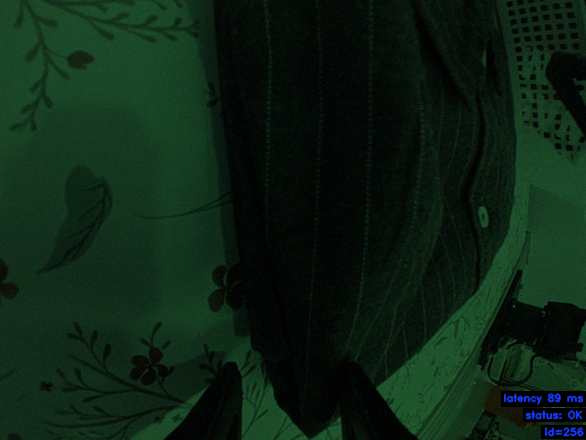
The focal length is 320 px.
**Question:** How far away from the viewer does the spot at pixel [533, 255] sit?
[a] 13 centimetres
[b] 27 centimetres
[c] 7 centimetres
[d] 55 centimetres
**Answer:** [d] 55 centimetres

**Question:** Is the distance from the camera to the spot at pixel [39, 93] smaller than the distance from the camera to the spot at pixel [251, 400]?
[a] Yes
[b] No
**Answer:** [a] Yes

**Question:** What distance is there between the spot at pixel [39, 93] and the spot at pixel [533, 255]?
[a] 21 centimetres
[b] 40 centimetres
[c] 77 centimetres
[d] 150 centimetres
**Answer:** [c] 77 centimetres

